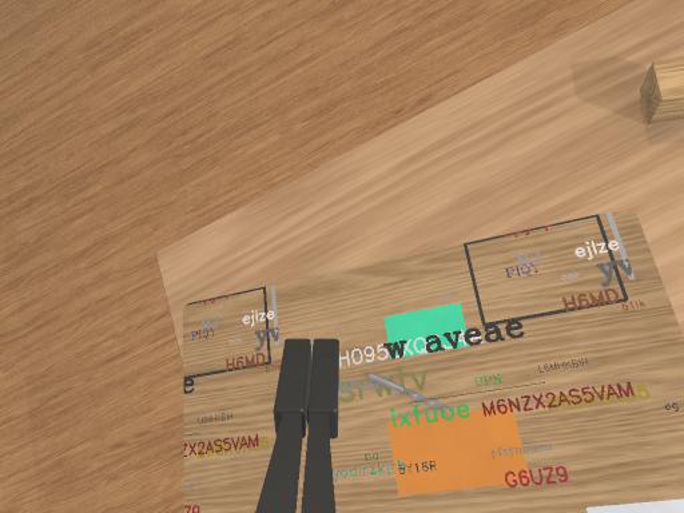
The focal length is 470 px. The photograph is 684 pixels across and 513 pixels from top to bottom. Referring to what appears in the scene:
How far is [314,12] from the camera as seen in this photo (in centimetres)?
153.0

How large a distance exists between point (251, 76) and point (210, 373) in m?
1.286

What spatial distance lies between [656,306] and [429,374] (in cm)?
18.1

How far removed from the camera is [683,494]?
32.2 centimetres

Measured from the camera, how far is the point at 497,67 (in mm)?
1279

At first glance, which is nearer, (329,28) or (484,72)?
(484,72)

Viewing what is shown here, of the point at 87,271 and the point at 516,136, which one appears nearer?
the point at 516,136

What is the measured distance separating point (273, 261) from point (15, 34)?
7.203 ft

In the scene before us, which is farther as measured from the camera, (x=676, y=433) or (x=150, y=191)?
(x=150, y=191)

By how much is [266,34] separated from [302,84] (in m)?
0.267

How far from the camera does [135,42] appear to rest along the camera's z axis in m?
1.739

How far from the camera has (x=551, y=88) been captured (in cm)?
44.1

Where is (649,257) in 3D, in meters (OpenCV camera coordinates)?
(0.243, 0.001, 0.373)

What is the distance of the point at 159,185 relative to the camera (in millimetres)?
1494

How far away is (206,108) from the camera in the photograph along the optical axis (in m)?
1.537

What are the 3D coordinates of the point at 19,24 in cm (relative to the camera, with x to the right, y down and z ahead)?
(-135.8, -97.6, 198.6)

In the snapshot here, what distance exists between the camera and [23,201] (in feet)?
5.415
